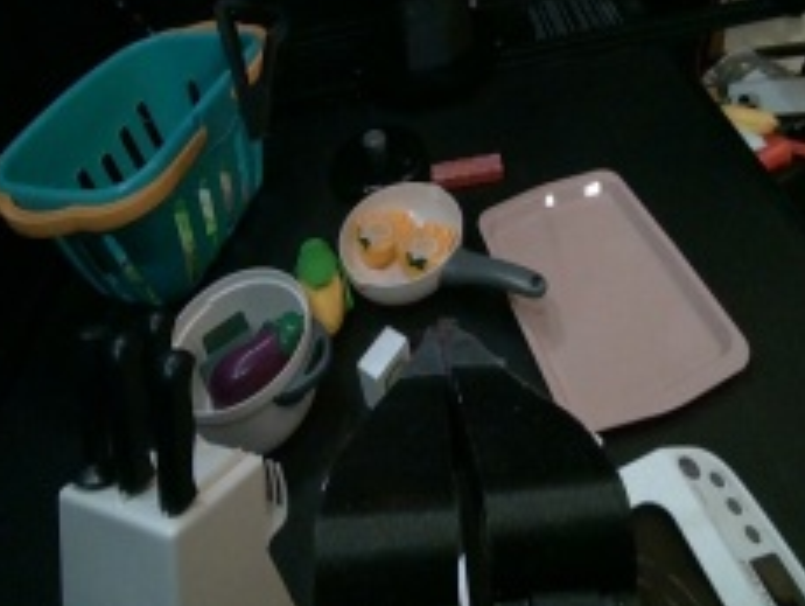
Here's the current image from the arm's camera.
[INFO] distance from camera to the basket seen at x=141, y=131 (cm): 59
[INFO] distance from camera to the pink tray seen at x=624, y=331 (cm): 41
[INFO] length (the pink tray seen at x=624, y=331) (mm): 201
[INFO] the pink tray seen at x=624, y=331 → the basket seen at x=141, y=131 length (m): 0.51
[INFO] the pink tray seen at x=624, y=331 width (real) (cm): 13
